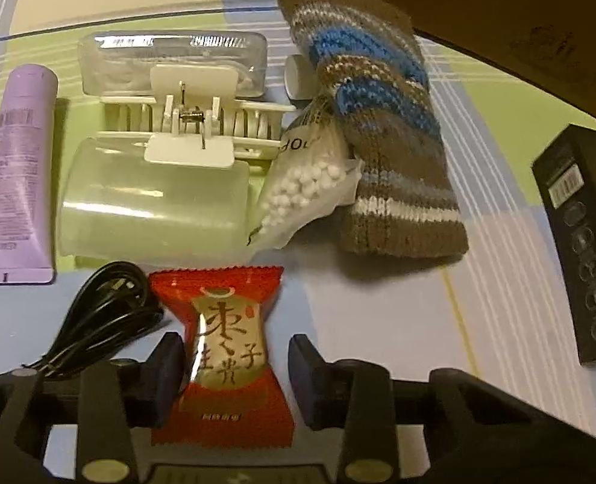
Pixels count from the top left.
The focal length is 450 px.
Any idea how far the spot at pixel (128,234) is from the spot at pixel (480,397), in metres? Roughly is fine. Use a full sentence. The distance of the spot at pixel (128,234) from the spot at pixel (480,397) is about 0.14 metres.
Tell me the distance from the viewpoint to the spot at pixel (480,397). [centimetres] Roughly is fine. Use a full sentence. The camera sees the spot at pixel (480,397) at a depth of 9 centimetres.
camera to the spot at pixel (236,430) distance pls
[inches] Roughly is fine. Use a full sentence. The spot at pixel (236,430) lies at roughly 5 inches from the camera.
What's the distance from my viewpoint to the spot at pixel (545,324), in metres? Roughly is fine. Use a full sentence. The spot at pixel (545,324) lies at roughly 0.20 metres from the camera.
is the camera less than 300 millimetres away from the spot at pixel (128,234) Yes.
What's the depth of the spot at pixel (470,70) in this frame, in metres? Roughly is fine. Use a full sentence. Measured from the camera, the spot at pixel (470,70) is 0.28 metres away.
